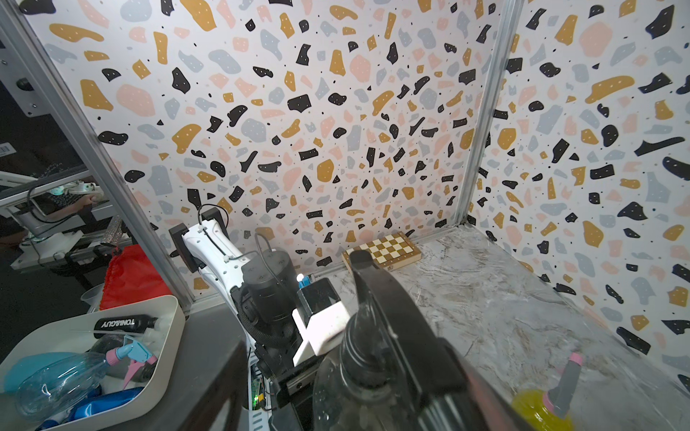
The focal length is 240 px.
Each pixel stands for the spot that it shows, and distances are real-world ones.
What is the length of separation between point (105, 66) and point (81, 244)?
34.59 inches

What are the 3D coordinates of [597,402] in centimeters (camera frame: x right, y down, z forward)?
(51.8, 35.4, 48.5)

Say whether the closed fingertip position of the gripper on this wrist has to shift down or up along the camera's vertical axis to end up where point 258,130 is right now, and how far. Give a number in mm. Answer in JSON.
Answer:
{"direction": "up", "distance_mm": 244}

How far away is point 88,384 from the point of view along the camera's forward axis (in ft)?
1.656

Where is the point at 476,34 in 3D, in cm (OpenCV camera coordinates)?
(37.2, -45.6, 65.6)

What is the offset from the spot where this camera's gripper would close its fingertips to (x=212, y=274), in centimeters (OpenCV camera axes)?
(-23.7, 5.3, 35.2)

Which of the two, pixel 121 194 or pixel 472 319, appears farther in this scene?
pixel 472 319

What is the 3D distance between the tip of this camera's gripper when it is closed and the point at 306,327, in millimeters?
122

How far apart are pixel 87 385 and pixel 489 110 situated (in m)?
1.212

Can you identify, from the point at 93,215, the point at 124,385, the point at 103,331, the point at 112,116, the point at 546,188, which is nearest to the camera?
the point at 112,116

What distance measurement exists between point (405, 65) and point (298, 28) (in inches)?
11.34

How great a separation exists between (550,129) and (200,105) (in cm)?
86.3

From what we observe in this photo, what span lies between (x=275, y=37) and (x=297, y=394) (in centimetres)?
60.4

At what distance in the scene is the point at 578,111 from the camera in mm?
568

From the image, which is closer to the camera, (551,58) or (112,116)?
(112,116)

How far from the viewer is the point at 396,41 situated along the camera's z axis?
2.000 ft

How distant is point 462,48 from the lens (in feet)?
2.182

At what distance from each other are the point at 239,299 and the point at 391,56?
63.1cm

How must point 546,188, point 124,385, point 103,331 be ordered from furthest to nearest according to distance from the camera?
point 546,188, point 103,331, point 124,385

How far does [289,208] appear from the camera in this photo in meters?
0.730

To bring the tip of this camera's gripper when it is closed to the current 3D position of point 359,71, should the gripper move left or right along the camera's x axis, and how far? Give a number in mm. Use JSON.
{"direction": "right", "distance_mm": 50}

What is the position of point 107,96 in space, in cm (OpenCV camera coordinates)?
(-45.1, -21.4, 46.8)

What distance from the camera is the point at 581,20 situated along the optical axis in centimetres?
52.7

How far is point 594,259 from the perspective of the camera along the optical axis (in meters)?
0.605

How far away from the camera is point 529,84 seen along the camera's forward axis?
650 millimetres

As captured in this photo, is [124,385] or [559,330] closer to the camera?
[124,385]

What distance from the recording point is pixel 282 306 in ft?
0.944
